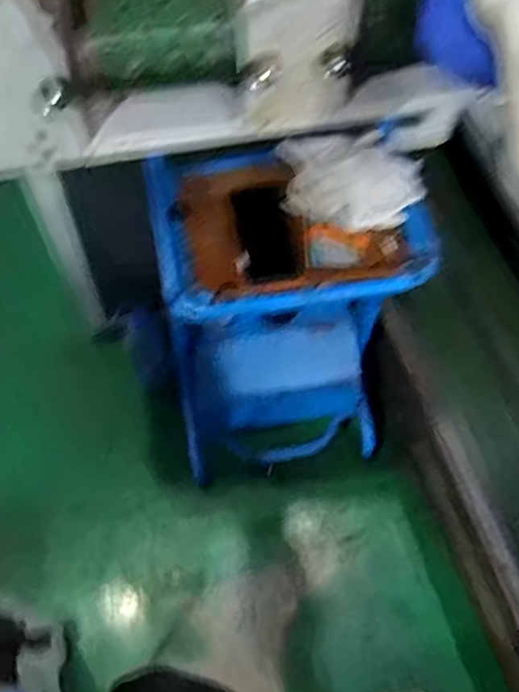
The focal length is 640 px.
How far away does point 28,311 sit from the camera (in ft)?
5.76

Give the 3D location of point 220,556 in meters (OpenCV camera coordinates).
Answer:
(-0.083, 0.439, 1.311)

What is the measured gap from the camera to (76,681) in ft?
3.73

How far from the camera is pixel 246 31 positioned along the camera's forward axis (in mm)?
583

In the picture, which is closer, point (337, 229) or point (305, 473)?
point (337, 229)

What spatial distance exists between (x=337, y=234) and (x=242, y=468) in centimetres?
63.9

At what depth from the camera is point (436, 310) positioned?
138.2cm

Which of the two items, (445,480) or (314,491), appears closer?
(445,480)

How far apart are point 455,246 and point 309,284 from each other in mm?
642

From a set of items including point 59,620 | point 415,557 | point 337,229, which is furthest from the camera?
point 415,557

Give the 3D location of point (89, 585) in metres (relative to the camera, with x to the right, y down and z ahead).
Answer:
(-0.339, 0.477, 1.232)

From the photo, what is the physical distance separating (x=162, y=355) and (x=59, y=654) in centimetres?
62.8

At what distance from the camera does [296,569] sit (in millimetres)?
1333

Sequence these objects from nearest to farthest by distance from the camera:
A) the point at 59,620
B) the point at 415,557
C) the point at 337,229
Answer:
the point at 337,229
the point at 59,620
the point at 415,557

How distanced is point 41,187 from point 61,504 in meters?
0.65

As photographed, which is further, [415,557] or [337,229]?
[415,557]

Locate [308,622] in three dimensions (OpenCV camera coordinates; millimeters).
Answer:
(97, 559, 1284)

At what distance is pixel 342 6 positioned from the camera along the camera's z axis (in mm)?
572

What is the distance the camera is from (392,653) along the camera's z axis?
49.37 inches

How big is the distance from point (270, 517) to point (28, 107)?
1.01 metres

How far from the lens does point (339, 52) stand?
2.001 feet

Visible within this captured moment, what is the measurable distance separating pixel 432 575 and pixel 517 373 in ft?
1.48

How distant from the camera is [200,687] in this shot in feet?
3.88
